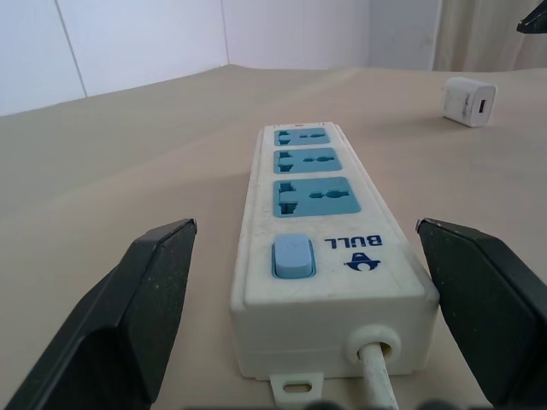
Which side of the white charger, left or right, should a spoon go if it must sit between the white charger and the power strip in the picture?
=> Left
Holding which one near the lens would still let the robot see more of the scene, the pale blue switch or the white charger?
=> The pale blue switch
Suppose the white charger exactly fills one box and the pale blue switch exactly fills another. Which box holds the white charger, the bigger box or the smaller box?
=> The bigger box
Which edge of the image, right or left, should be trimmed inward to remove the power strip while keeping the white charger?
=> Left
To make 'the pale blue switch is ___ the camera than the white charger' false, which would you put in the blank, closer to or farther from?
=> Farther from
